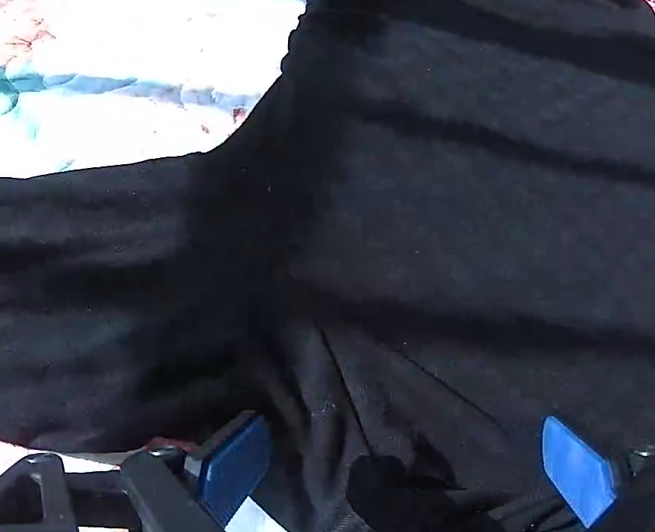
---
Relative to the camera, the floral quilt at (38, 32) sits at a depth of 30.0 cm.
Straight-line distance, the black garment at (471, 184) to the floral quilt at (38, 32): 27.6 cm.
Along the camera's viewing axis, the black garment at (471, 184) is 28.2 cm out.
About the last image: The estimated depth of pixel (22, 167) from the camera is 24.1 cm.
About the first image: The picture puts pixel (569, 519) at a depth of 18.6 cm.
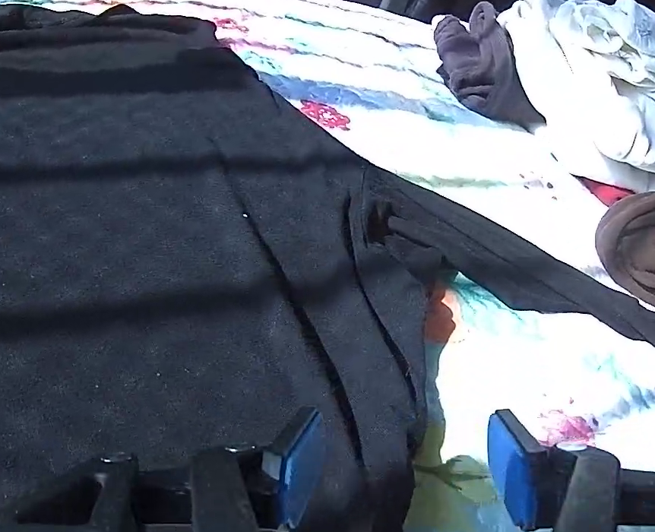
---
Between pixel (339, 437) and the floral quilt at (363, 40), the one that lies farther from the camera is the floral quilt at (363, 40).
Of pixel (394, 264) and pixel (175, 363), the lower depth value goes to pixel (175, 363).
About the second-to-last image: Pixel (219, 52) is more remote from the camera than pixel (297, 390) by 10.5 cm.
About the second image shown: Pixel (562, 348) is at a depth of 35.1 cm.
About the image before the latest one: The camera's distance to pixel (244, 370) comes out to 20.5 cm.
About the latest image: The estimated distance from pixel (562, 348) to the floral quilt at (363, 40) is 52.6 cm.
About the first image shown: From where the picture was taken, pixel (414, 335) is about 22.6 cm away.
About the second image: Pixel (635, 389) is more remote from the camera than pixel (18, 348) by 12.3 cm.
